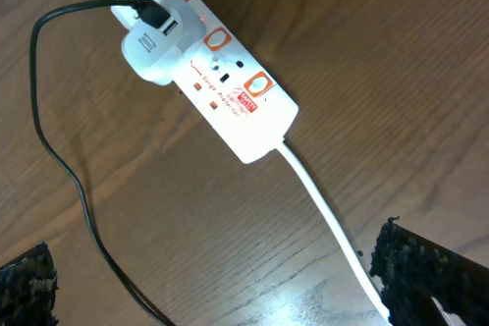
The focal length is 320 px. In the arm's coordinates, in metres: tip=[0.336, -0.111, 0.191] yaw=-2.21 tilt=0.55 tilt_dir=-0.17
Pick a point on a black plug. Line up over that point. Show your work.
Black plug: at (152, 13)
Going straight down, the gripper lands at: (263, 197)
Offset right in the picture ≈ -0.077 m
Offset up in the picture ≈ 0.146 m
Picture right, in the arm's axes = (cos(yaw), sin(yaw)) = (cos(-2.21), sin(-2.21)) = (-0.597, -0.803)
Picture up, in the arm's axes = (-sin(yaw), cos(yaw)) = (0.803, -0.597)
Move = offset right × picture right + offset up × picture up = -0.077 × (-0.597, -0.803) + 0.146 × (0.803, -0.597) = (0.163, -0.025) m
Target = tip + move = (0.336, -0.111) + (0.163, -0.025) = (0.499, -0.136) m
Distance to move = √(0.163² + (-0.025)²) = 0.165 m
Lined up before the move (within 0.02 m)? 0.165 ≥ 0.02, so no
